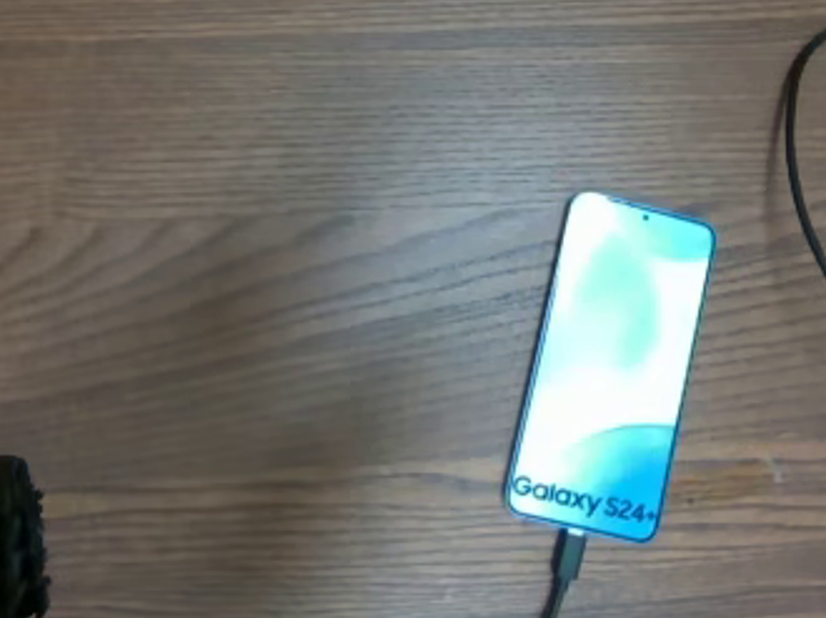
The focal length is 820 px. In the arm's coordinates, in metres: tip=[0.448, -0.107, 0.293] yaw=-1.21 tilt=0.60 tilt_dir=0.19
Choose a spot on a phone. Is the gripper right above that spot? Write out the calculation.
Phone: pixel (599, 416)
Going straight down, the gripper lands at: (356, 365)
Gap right in the picture ~ 0.116 m
Gap up in the picture ~ -0.024 m
Picture right, in the arm's axes = (cos(yaw), sin(yaw)) = (cos(-1.21), sin(-1.21)) = (0.353, -0.936)
Picture up, in the arm's axes = (-sin(yaw), cos(yaw)) = (0.936, 0.353)
Move = gap right * picture right + gap up * picture up = 0.116 * (0.353, -0.936) + (-0.024) * (0.936, 0.353) = (0.018, -0.117) m
Goal = tip + move = (0.448, -0.107) + (0.018, -0.117) = (0.466, -0.224) m
Length of the move = sqrt(0.018**2 + (-0.117)**2) = 0.118 m
Lined up (within 0.02 m)? 0.118 >= 0.02, so no
